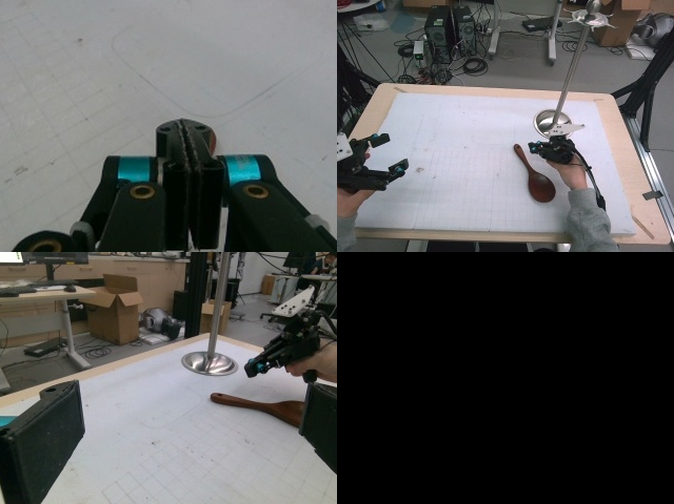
how far away is pixel (x=320, y=179) from the camera in this shot
Answer in a sentence.
=> From the viewpoint of this photo, pixel (x=320, y=179) is 16.2 cm away.
Find the real distance, not the image one, between pixel (x=152, y=161) and pixel (x=54, y=114). Tell me briefly.
=> Between pixel (x=152, y=161) and pixel (x=54, y=114), the distance is 15.2 cm.
Relative to the camera, is pixel (x=95, y=122) farther off than pixel (x=152, y=161)? Yes or no?
=> yes
Tell me if pixel (x=165, y=11) is nearer to the camera than 13 cm. Yes or no?
=> no
Quick sanity check: pixel (x=228, y=79) more than 9.6 cm out from the camera? Yes or no?
=> yes
Camera distance of pixel (x=128, y=217)? Tell me briefly.
=> The camera sees pixel (x=128, y=217) at a depth of 6.0 cm.
Compute the norm of the vector from pixel (x=320, y=179) to pixel (x=95, y=122). Tell me briefly.
=> Pixel (x=320, y=179) and pixel (x=95, y=122) sit about 14.3 cm from each other.
Pixel (x=54, y=114) is how far from the camera? Tell me briefly.
=> The scene depth at pixel (x=54, y=114) is 21.2 cm.
